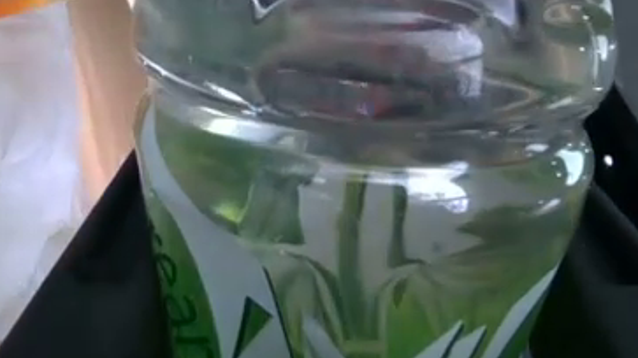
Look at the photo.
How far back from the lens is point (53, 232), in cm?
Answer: 37.2
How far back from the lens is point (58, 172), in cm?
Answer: 40.6
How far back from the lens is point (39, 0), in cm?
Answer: 28.1
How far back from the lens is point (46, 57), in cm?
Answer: 39.7
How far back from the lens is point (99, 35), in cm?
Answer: 60.6
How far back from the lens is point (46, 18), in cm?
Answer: 37.9
